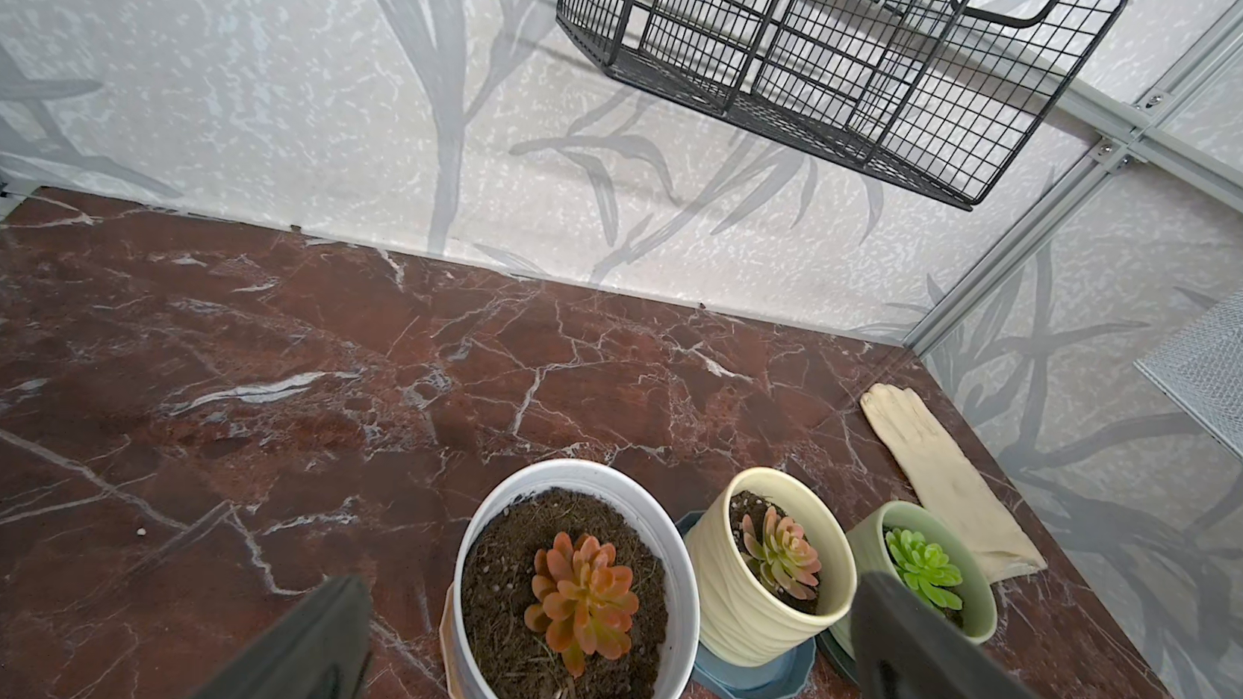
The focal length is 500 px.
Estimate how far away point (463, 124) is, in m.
0.51
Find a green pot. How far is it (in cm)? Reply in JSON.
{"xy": [904, 515], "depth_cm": 42.8}
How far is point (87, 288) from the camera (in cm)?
39.0
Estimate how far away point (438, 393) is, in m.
0.44
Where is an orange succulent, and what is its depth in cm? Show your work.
Location: (586, 609)
Edges: (536, 598), (631, 615)
Size in the image = √((631 − 536)² + (615 − 598)²) = 97 px
Real size ≈ 5.1 cm
Depth = focal length × real size / size in the image = 500 × 5.1 / 97 = 26.3 cm
